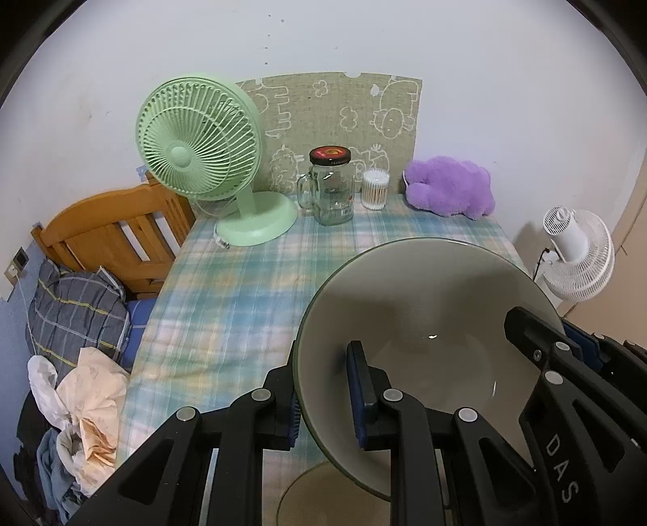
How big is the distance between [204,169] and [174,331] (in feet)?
0.794

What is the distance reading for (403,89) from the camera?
36.1 centimetres

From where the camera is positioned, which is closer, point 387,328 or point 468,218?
point 387,328

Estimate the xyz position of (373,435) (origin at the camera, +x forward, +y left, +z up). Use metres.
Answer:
(0.063, -0.014, -0.045)

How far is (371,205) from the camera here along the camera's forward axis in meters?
0.493

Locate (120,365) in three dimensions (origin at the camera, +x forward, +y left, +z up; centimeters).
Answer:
(57.7, 67.8, -27.4)

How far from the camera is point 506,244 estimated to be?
1.389 ft

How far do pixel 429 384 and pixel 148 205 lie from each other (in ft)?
2.293

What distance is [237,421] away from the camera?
0.061 meters

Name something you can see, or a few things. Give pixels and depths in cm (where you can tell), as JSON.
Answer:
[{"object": "green desk fan", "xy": [198, 146], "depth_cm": 25.1}, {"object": "purple plush", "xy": [449, 188], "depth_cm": 43.9}, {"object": "glass jar", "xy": [332, 186]}, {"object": "cotton swab tub", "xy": [375, 189], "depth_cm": 46.1}, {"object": "checked tablecloth", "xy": [243, 291], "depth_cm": 37.4}, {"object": "large pale grey bowl", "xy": [425, 300], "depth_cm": 13.9}]

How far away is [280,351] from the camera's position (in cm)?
31.0

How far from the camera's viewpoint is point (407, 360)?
0.446 feet

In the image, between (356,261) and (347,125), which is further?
(347,125)

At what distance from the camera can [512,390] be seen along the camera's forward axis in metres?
0.100

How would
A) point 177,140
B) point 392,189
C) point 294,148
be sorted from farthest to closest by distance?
point 392,189, point 294,148, point 177,140

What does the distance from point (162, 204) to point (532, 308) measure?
697mm

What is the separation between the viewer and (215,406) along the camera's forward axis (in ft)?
0.851

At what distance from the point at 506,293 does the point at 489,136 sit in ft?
1.742
